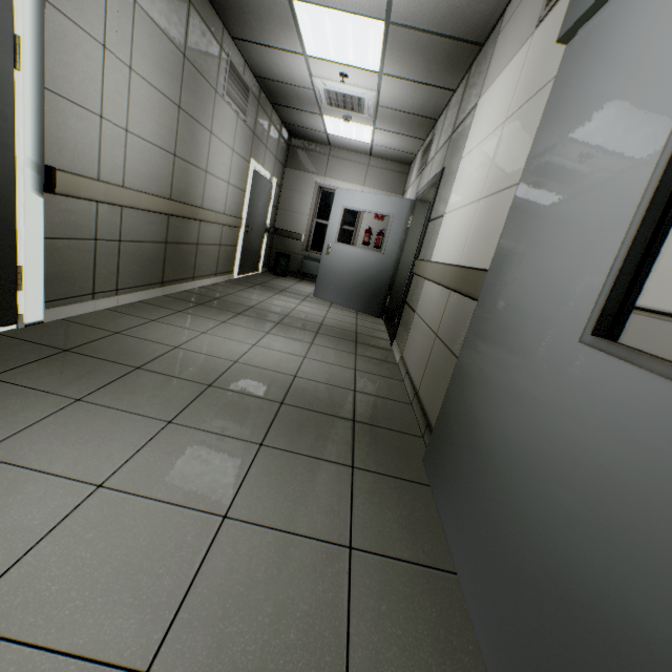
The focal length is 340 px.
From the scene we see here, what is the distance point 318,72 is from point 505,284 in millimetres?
4831

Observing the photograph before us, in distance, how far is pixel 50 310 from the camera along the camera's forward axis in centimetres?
265

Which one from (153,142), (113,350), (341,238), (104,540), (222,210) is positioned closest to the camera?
(104,540)

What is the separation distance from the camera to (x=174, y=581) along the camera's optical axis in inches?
40.9

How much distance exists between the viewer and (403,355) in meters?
3.60

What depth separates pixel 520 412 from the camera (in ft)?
3.73

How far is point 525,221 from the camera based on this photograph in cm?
143

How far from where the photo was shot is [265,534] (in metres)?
1.27

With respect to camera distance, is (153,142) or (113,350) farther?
(153,142)

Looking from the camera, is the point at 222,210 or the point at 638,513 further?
the point at 222,210

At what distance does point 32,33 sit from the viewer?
2.04 m

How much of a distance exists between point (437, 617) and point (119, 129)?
13.0 feet

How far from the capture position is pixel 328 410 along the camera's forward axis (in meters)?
2.33

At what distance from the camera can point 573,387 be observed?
36.2 inches

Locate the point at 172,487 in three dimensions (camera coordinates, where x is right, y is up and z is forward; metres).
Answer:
(-0.67, -0.62, 1.38)

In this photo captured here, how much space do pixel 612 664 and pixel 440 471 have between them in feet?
3.41

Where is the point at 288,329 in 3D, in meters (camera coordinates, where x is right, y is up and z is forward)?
(-0.58, 0.08, 4.05)

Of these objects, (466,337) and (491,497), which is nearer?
(491,497)

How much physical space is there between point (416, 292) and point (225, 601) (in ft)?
10.8

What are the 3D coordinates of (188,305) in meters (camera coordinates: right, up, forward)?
(-1.78, 0.37, 4.05)

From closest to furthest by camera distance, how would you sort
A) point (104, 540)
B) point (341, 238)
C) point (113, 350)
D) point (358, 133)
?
point (104, 540) → point (113, 350) → point (358, 133) → point (341, 238)

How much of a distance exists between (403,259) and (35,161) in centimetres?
469

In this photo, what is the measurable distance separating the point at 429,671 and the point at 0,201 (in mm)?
3191
